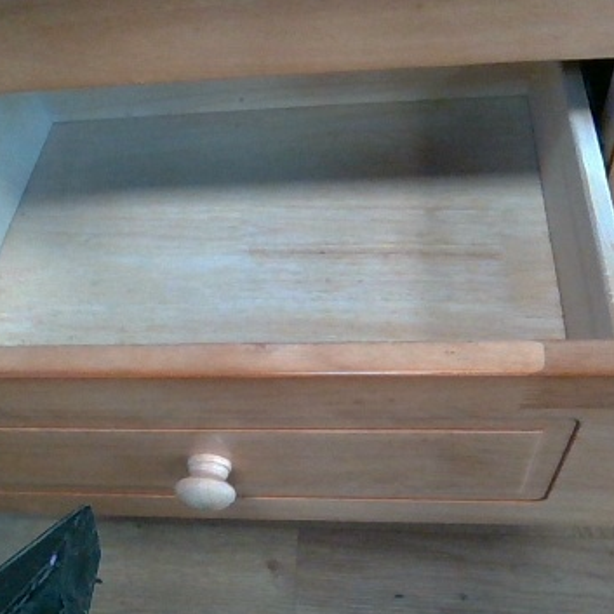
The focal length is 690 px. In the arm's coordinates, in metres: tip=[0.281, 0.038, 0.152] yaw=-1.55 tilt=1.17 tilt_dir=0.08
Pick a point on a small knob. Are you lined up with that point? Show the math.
Small knob: at (204, 491)
Spot straight below the gripper: below the image
Gap right in the image ≈ -0.072 m
Gap up in the image ≈ 0.084 m
Image right, in the arm's axes = (cos(yaw), sin(yaw)) = (cos(-1.55), sin(-1.55)) = (0.021, -1.000)
Image up, in the arm's axes = (-sin(yaw), cos(yaw)) = (1.000, 0.021)
Move = gap right * image right + gap up * image up = -0.072 * (0.021, -1.000) + 0.084 * (1.000, 0.021) = (0.082, 0.074) m
Target = tip + move = (0.281, 0.038) + (0.082, 0.074) = (0.363, 0.112) m
Length of the move = sqrt(0.082^2 + 0.074^2) = 0.110 m
Lined up (within 0.02 m)? 0.110 >= 0.02, so no
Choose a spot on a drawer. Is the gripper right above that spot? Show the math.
Drawer: at (348, 286)
Spot straight below the gripper: below the image
Gap right in the image ≈ -0.015 m
Gap up in the image ≈ 0.228 m
Image right, in the arm's axes = (cos(yaw), sin(yaw)) = (cos(-1.55), sin(-1.55)) = (0.021, -1.000)
Image up, in the arm's axes = (-sin(yaw), cos(yaw)) = (1.000, 0.021)
Move = gap right * image right + gap up * image up = -0.015 * (0.021, -1.000) + 0.228 * (1.000, 0.021) = (0.228, 0.020) m
Target = tip + move = (0.281, 0.038) + (0.228, 0.020) = (0.509, 0.058) m
Length of the move = sqrt(0.228^2 + 0.020^2) = 0.229 m
Lined up (within 0.02 m)? 0.229 >= 0.02, so no
